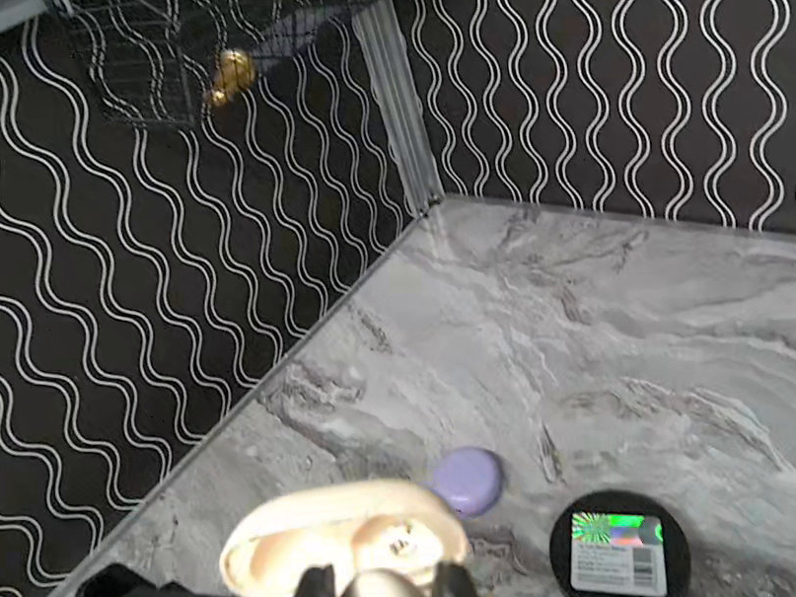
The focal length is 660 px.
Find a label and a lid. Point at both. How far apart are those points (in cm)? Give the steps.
Label: at (616, 558), depth: about 40.4 cm
Lid: at (360, 525), depth: about 13.8 cm
Gap in the image plane: about 19.5 cm
Depth gap = 40.4 - 13.8 = 26.6 cm
Distance = sqrt(gap in the image plane^2 + depth gap^2) = sqrt(19.5^2 + 26.6^2) = 33.0 cm
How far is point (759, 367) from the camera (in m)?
0.513
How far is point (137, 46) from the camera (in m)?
0.584
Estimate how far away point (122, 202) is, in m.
0.597
